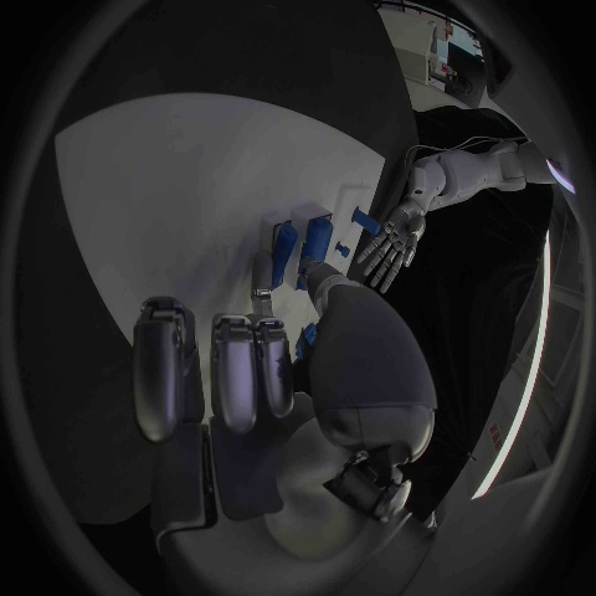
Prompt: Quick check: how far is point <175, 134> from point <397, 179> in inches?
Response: 21.8

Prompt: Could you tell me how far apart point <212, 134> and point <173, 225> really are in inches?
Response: 1.8

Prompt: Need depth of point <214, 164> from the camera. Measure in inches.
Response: 3.0

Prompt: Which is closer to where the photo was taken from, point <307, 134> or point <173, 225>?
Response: point <173, 225>

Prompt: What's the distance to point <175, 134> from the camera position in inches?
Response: 2.1

